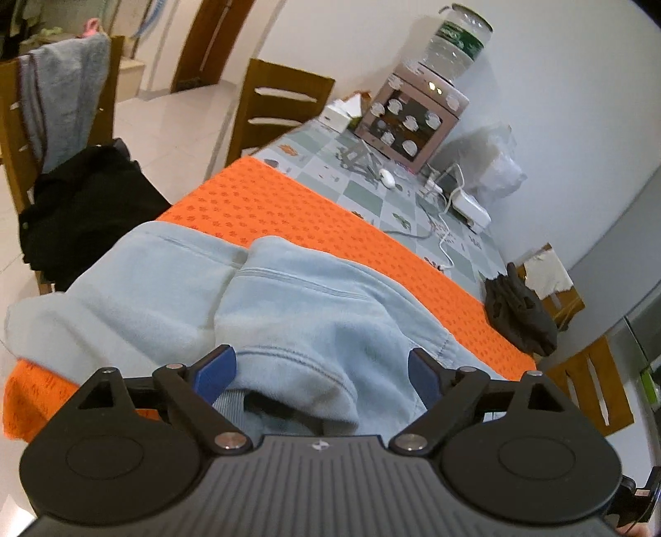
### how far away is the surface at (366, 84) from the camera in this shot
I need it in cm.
about 105 centimeters

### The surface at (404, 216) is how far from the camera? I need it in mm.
about 719 millimeters

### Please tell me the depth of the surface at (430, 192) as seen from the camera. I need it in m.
about 0.96 meters

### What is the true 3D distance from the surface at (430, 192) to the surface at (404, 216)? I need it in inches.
about 13 inches

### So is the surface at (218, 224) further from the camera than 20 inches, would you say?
no

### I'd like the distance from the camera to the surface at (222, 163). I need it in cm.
about 143 centimeters

